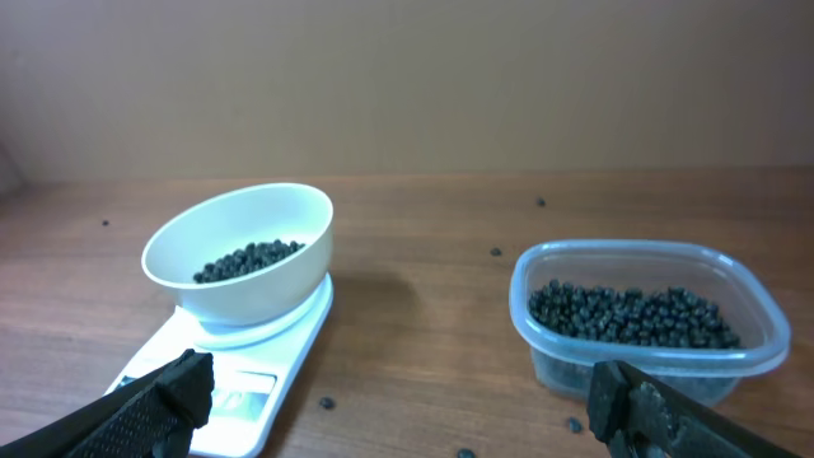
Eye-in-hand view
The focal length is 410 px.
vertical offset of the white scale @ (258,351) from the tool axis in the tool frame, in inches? Move the gripper 6.6 in down.
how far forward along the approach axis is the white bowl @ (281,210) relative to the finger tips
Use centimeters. 33.6 cm in the pointing direction.
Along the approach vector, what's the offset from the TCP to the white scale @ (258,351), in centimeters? Looks like 20.0 cm.
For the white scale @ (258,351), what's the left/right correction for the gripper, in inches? Should be 4.8 in to the left.
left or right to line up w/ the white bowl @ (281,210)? That's left.
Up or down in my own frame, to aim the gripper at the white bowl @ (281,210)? It's down in the gripper's frame.
